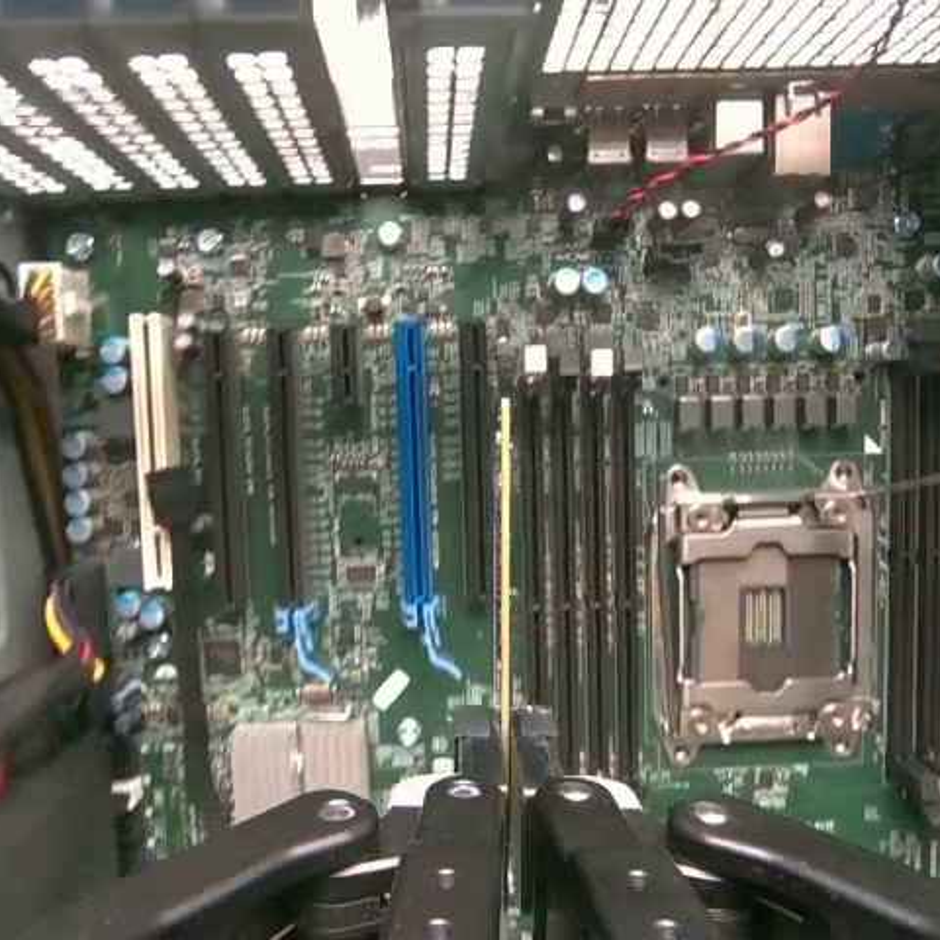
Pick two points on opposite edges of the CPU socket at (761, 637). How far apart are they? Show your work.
Real size ≈ 8.4 cm
Opposite edges: (760, 495), (763, 742)
Size in pixels = √((763 - 760)² + (742 - 495)²) = 247 px
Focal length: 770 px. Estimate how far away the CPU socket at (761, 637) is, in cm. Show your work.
Depth = focal length · real size / size in pixels = 770 · 8.4 / 247 = 26.2 cm
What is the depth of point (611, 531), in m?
0.258
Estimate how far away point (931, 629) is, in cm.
26.1
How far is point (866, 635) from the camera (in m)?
0.262
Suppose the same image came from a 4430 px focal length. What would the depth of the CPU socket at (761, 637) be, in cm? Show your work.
Depth = focal length · real size / size in pixels = 4430 · 8.4 / 247 = 150.7 cm
